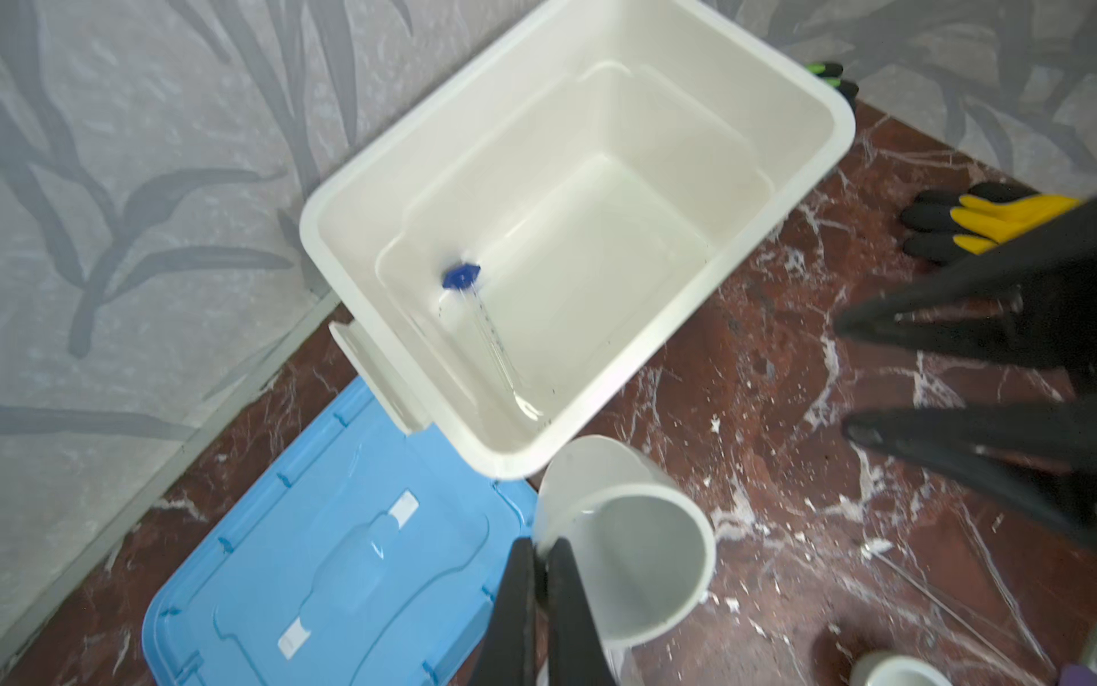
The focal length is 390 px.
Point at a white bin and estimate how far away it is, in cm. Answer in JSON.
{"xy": [619, 148], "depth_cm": 43.8}
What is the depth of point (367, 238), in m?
0.310
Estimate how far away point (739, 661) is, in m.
0.323
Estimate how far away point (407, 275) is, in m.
0.363
